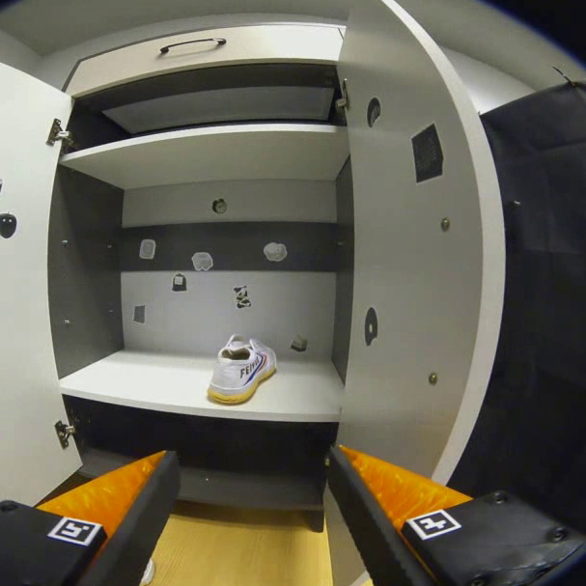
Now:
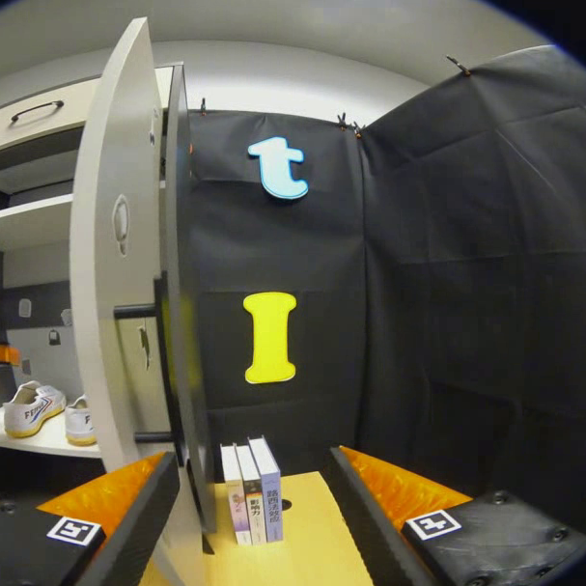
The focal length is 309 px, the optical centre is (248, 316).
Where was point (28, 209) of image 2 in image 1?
[196, 132]
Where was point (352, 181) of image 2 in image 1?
hidden
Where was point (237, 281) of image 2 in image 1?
hidden
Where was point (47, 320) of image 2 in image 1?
[174, 264]
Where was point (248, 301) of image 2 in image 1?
hidden
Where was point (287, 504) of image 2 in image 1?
hidden
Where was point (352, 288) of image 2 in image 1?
hidden
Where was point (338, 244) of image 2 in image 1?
hidden
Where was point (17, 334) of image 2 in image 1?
[134, 277]
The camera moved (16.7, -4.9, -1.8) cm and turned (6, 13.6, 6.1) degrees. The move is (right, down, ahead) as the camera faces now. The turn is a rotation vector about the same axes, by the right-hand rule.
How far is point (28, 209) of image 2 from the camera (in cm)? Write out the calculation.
Match in image 1: (196, 132)
Lens distortion: too large to triangulate
Depth ≈ 38.1 cm
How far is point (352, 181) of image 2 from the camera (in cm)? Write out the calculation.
Match in image 1: hidden, so can't triangulate
Depth ≈ 103.0 cm
